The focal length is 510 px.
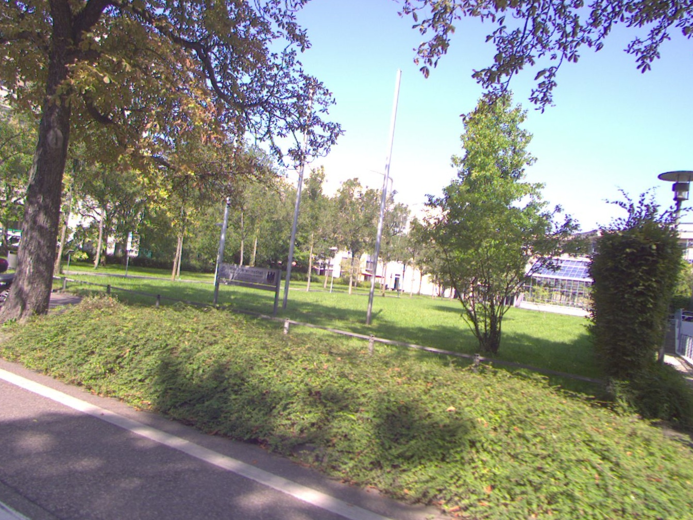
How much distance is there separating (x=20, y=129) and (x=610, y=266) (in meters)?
26.8

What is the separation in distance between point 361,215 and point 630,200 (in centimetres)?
3290

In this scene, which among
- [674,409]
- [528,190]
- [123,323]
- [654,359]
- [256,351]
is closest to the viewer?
[256,351]

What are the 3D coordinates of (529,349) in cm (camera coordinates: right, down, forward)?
(520, 248, 1459)

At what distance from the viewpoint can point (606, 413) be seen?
7.74 m

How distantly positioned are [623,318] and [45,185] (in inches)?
392

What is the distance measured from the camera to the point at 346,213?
39.8 meters

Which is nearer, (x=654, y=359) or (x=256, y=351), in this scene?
(x=256, y=351)

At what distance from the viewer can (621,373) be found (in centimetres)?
845

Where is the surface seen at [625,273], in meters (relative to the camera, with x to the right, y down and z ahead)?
(4.63, 0.22, 8.59)

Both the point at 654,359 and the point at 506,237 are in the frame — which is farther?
the point at 506,237

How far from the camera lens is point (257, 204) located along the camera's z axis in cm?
3087

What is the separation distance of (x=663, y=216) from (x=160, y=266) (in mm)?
41234

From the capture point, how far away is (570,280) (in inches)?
2200

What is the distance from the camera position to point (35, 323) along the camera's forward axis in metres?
7.33

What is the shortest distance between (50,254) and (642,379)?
10529 millimetres

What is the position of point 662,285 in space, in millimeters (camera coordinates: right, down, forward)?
(5241, 412, 8574)

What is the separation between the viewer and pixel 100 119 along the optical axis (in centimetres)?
1098

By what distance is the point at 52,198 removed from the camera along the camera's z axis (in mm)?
8817

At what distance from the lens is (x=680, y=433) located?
7188 millimetres

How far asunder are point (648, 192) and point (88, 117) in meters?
11.7

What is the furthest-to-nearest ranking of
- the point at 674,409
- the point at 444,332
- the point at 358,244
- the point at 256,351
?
the point at 358,244 → the point at 444,332 → the point at 674,409 → the point at 256,351

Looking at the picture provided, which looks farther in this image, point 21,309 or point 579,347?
point 579,347
